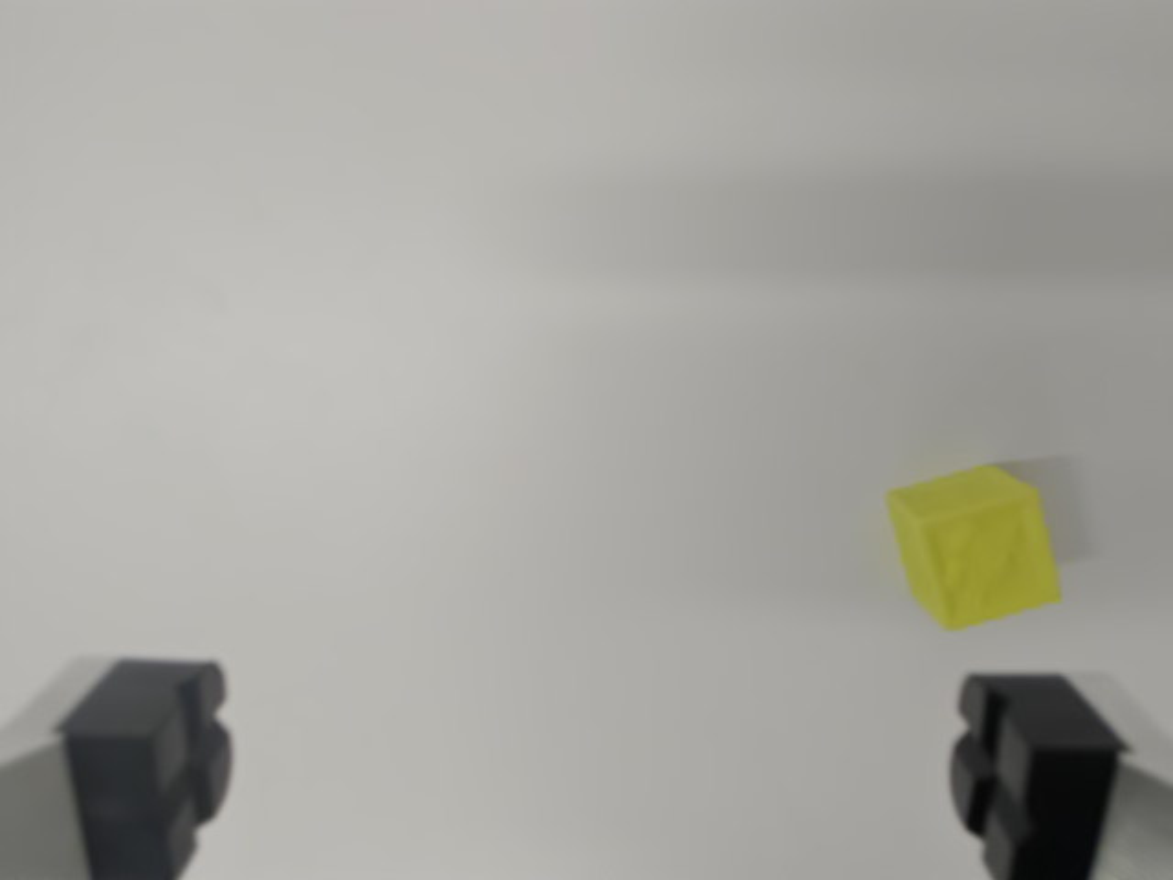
(1) Give a pixel on the small yellow cube, and its distance along the optical axis in centimetres. Answer 'n/a' if you can't see it.
Solution: (977, 545), 42.2 centimetres
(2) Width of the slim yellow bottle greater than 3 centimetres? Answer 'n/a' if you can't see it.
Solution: n/a
